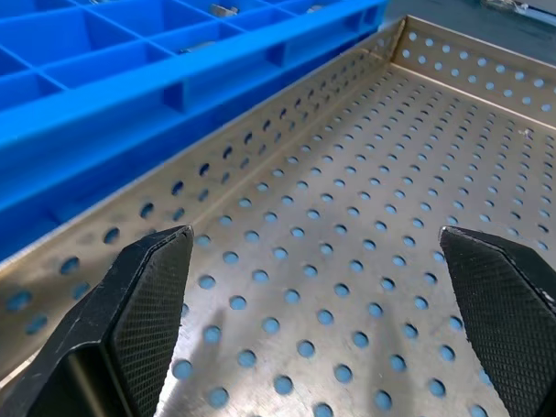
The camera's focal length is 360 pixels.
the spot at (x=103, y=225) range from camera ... 11.3 cm
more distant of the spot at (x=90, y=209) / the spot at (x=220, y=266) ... the spot at (x=220, y=266)
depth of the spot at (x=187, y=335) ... 12.7 cm
